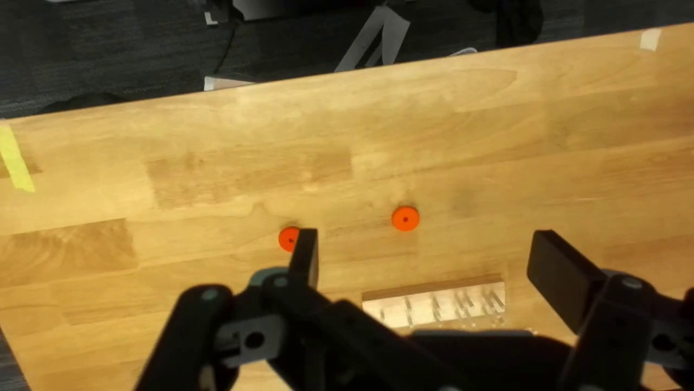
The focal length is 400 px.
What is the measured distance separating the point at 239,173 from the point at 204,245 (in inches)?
4.71

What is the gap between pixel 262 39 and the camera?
3.952 feet

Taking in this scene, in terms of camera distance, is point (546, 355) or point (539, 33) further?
point (539, 33)

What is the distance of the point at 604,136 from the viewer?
544 millimetres

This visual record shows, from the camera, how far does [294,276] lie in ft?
0.391

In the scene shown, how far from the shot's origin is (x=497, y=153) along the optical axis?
1.784 feet

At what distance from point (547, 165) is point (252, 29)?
38.26 inches

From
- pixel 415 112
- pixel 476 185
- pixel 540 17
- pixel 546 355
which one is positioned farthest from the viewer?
pixel 540 17

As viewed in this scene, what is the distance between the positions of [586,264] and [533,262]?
32 millimetres

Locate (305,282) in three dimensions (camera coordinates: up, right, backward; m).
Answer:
(-0.025, -0.013, -0.116)

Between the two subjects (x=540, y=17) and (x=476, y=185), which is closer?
(x=476, y=185)

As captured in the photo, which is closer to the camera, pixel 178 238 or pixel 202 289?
pixel 202 289

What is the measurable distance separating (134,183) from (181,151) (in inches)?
3.17

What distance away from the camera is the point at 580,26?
126.4 centimetres

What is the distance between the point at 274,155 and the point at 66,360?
46.2cm

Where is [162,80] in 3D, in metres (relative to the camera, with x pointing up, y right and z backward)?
(0.361, -0.572, -1.226)

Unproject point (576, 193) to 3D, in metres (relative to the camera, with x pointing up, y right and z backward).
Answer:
(0.007, 0.324, -0.567)

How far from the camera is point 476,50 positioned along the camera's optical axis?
48.97 inches

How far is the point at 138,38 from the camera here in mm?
1189

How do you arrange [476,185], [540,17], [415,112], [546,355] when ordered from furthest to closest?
1. [540,17]
2. [476,185]
3. [415,112]
4. [546,355]

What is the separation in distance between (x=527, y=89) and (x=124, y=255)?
0.596 meters

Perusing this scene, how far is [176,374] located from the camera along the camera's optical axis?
8.1 centimetres

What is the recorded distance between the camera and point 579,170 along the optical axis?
1.826ft
